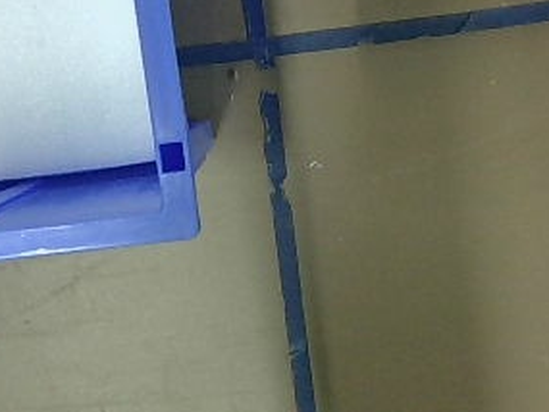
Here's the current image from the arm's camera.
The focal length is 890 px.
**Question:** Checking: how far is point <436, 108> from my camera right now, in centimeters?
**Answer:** Approximately 44.6 cm.

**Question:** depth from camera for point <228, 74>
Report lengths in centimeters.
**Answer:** Maybe 44.3 cm.

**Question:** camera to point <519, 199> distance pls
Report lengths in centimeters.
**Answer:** I'd say 45.3 cm.

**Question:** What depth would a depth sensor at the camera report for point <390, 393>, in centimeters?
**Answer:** It's 46.9 cm away.

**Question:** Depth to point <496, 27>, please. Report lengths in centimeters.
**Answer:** That's 44.0 cm.

